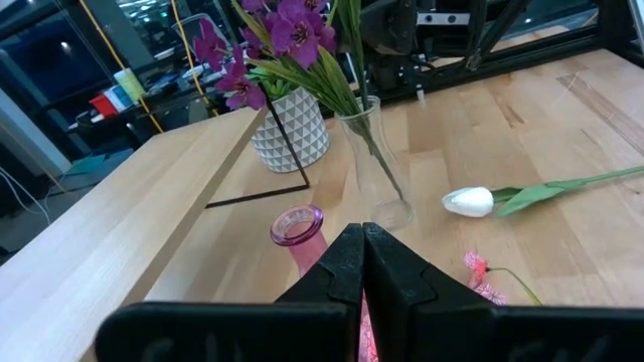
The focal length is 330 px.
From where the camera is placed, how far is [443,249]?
1.087 ft

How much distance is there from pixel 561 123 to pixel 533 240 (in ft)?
0.706

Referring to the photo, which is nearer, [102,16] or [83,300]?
[83,300]

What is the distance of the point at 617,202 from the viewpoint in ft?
1.005

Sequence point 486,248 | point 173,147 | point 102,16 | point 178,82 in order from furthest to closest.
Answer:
point 102,16, point 178,82, point 173,147, point 486,248

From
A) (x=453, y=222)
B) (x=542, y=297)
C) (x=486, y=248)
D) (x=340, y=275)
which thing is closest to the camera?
(x=340, y=275)

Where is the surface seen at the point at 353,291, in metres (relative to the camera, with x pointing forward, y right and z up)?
(0.064, 0.006, -0.021)

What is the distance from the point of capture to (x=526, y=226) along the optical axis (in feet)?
1.047

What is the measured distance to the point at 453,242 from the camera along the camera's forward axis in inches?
13.14

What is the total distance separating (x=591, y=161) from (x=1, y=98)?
4.656 metres

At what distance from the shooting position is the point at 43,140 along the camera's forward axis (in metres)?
3.516

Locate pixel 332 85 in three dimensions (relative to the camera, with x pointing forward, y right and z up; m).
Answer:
(0.292, 0.007, 0.088)

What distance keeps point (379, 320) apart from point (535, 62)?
659 mm

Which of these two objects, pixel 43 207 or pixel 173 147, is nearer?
pixel 173 147

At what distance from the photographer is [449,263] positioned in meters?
0.316

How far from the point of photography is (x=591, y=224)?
296 mm

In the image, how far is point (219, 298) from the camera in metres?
0.386

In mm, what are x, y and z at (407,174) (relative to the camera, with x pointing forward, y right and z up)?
(453, 114, 13)

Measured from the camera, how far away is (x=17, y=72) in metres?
3.213

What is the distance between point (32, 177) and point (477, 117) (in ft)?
14.278

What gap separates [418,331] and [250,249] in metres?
0.404

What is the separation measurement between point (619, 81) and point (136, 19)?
3619mm
